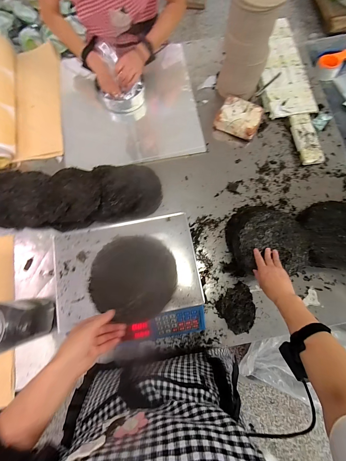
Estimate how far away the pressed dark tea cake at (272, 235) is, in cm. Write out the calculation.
Edges: (225, 241), (308, 241)
Real size ≈ 25.4 cm
Size in pixels = 308 − 225 = 83 px
Focal length ≈ 220 px
Depth = focal length × real size ÷ size in pixels = 220 × 25.4 ÷ 83 = 67.3 cm
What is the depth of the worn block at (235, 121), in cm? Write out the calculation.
Edges: (218, 110), (259, 126)
Real size ≈ 16.1 cm
Size in pixels = √((259 − 218)² + (126 − 110)²) = 44 px
Depth = focal length × real size ÷ size in pixels = 220 × 16.1 ÷ 44 = 80.5 cm
